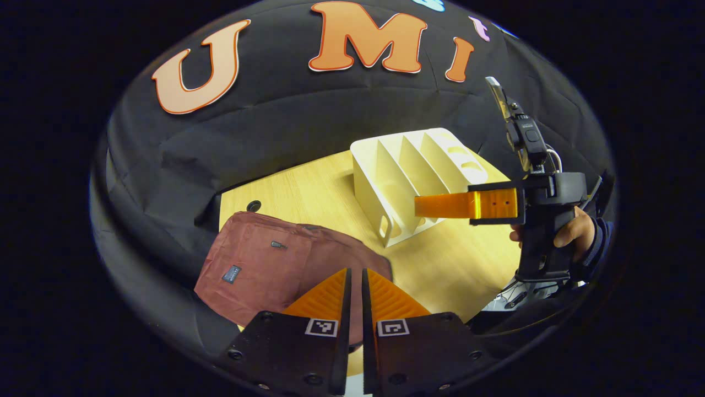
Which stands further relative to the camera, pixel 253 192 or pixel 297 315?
pixel 253 192

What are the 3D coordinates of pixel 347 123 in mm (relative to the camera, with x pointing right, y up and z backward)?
(-8, 307, -549)

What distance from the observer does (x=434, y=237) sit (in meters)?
0.44

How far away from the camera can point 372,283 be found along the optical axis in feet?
0.37

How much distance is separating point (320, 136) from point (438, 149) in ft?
1.27

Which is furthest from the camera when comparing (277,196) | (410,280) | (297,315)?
(277,196)

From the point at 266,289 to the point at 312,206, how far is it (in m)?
0.31

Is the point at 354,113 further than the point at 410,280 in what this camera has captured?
Yes

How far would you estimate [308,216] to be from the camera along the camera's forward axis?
512 millimetres

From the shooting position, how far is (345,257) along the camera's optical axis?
0.36 meters

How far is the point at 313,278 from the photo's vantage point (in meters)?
0.33

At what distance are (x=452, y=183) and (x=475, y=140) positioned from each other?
0.88 metres

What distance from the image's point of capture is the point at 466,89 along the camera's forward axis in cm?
52.1

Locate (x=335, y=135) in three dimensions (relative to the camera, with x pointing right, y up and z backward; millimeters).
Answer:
(-54, 269, -583)

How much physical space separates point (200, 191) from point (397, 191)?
69.0cm

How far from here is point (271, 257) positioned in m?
0.35

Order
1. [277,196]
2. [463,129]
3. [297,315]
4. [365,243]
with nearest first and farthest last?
1. [297,315]
2. [365,243]
3. [277,196]
4. [463,129]

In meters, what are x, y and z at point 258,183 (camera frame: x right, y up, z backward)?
(-0.361, 0.084, -0.621)

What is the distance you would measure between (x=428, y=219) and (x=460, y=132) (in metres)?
0.77

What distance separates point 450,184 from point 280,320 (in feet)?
1.78

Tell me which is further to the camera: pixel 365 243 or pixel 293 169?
pixel 293 169

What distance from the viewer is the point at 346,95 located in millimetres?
438

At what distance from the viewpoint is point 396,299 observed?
0.300 ft
